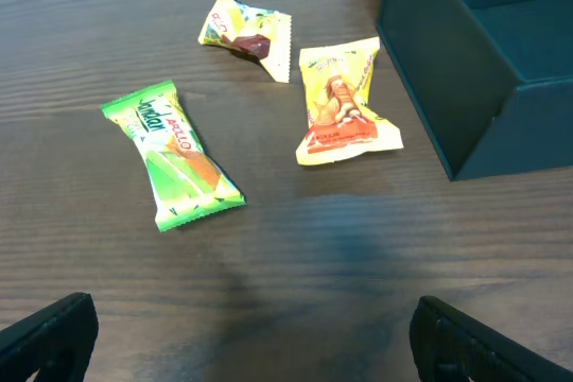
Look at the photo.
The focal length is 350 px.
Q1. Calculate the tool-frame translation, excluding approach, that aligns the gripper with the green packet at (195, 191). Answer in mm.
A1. 33 mm left; 21 mm down

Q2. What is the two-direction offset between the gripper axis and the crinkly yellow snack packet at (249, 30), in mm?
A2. 1 mm left; 67 mm up

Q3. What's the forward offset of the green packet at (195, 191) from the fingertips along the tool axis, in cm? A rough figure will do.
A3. 12 cm

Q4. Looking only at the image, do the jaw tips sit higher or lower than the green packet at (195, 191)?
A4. lower

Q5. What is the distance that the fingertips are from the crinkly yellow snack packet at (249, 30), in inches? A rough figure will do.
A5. 10 in

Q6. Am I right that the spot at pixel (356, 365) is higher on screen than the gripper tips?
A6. no

